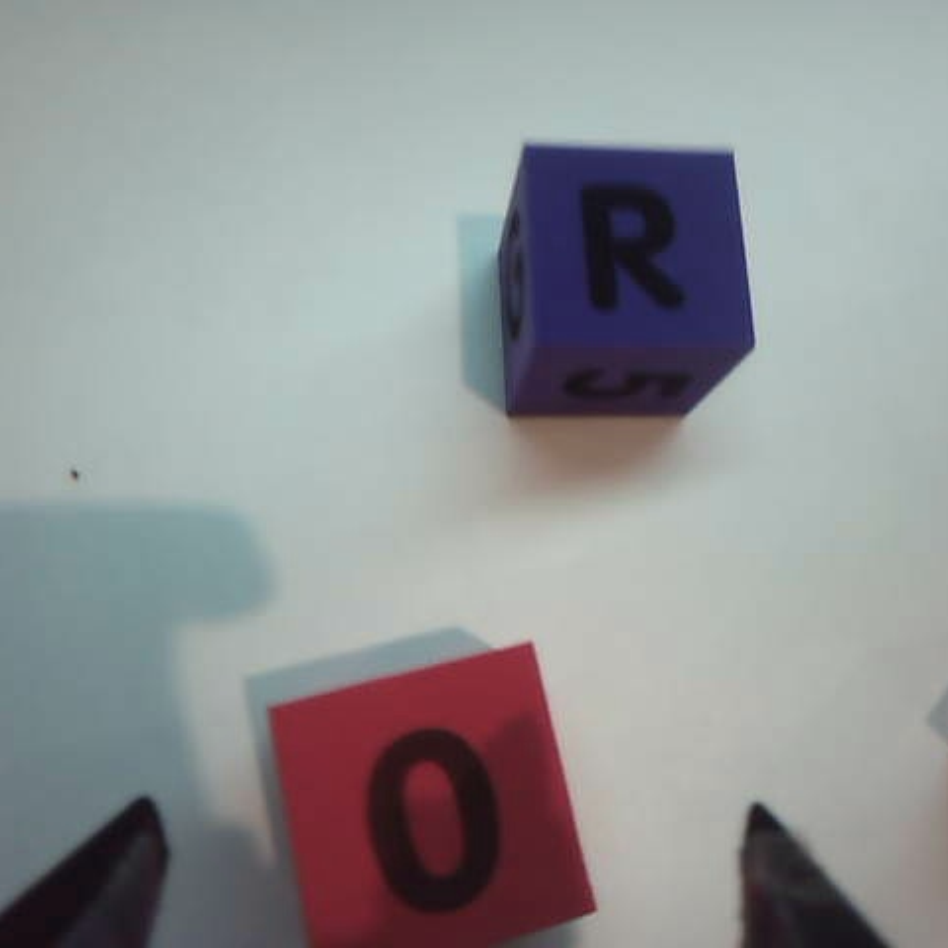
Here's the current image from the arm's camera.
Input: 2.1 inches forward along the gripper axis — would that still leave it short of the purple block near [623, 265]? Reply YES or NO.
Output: YES
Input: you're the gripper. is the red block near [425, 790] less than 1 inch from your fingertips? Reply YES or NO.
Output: NO
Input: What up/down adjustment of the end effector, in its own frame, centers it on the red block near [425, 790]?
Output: Down 2.0 inches
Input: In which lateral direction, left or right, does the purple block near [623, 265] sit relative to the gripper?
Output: Right
